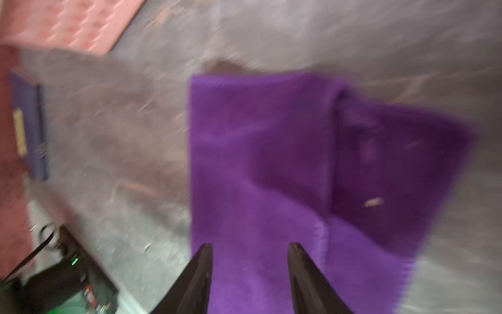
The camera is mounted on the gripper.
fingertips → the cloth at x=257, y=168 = 60 millimetres.
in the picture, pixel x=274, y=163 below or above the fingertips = Above.
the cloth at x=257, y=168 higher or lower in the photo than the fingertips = Higher.
